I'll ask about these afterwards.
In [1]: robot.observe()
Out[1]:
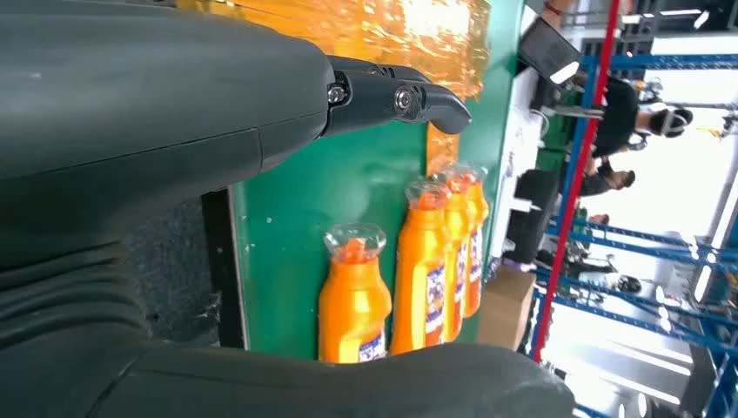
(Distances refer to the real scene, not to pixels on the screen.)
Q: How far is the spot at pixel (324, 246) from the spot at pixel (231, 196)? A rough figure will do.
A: 140 mm.
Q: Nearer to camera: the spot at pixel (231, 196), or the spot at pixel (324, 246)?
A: The spot at pixel (231, 196).
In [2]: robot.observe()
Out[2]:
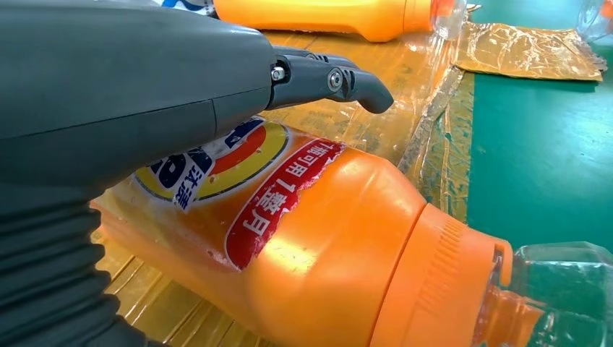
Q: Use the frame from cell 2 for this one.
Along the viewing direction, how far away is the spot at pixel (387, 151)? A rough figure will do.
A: 224 mm.
